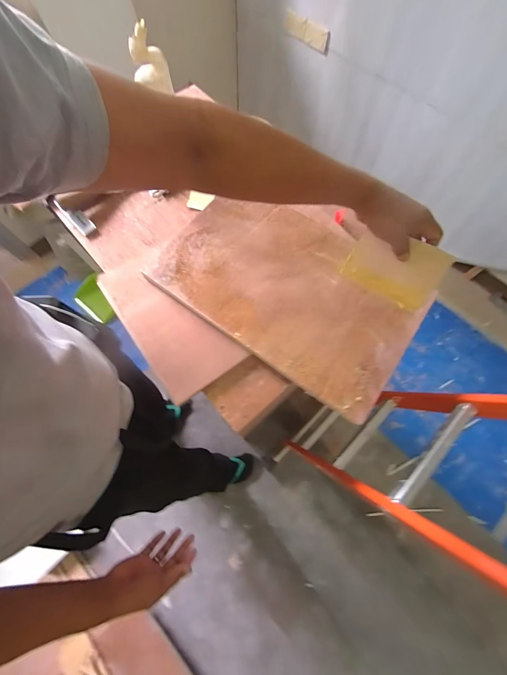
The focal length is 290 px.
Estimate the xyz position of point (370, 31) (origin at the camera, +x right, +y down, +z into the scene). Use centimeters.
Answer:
(47.0, -123.2, 116.8)

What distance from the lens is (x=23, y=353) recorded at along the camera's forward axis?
21.8cm

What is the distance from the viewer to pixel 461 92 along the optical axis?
3.998 ft

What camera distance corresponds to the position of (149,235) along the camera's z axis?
0.748m

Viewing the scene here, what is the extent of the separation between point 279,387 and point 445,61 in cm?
150.0

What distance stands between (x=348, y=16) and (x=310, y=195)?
4.519ft

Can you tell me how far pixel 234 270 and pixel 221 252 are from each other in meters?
0.059

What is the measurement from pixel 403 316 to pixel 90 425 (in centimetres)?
61.0

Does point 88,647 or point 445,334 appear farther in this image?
point 445,334

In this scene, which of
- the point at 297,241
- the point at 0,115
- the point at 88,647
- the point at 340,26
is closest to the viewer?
the point at 0,115

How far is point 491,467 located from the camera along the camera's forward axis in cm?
128.5

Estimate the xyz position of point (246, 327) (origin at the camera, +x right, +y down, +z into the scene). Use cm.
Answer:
(-1.5, -2.2, 63.1)

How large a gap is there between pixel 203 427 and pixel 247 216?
3.058ft

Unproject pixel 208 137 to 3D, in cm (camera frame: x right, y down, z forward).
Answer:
(-4.3, -19.1, 27.6)

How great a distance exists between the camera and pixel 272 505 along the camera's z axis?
1199 mm

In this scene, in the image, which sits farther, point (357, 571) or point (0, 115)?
point (357, 571)

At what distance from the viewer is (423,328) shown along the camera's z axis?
1.482 meters

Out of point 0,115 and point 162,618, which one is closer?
point 0,115

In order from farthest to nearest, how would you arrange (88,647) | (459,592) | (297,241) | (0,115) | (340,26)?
(340,26)
(459,592)
(88,647)
(297,241)
(0,115)

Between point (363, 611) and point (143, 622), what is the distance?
2.641 ft

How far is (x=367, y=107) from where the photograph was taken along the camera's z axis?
4.611 ft

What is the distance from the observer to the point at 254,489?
1.235 metres

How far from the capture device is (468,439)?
54.24 inches
